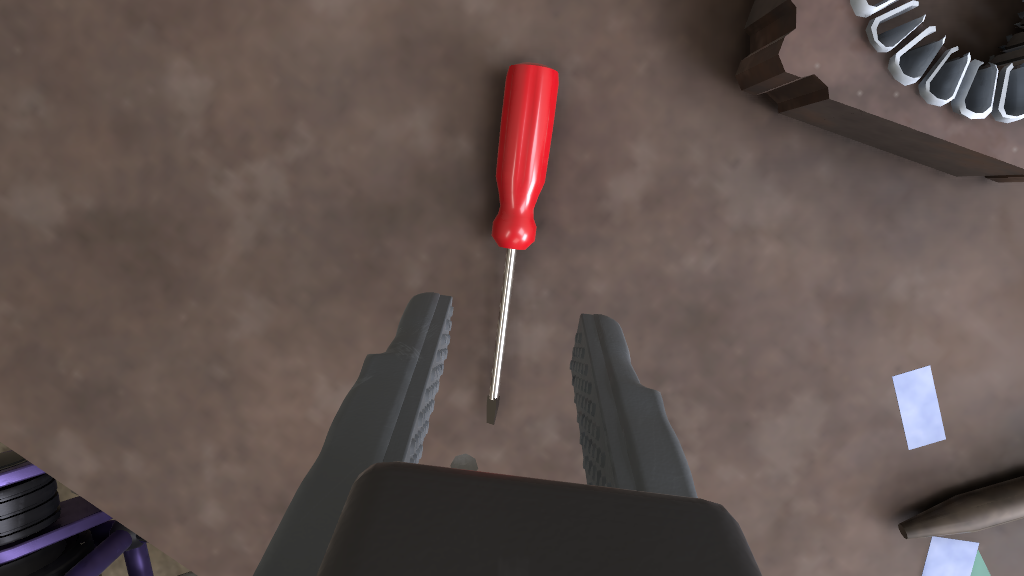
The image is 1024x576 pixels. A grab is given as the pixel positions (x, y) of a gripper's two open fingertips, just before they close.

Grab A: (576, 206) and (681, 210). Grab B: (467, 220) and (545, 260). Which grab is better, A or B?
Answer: B

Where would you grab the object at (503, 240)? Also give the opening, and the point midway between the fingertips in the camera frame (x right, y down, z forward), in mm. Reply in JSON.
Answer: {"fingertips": [[462, 215], [567, 219]], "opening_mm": 39, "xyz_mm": [1, -26, 223]}

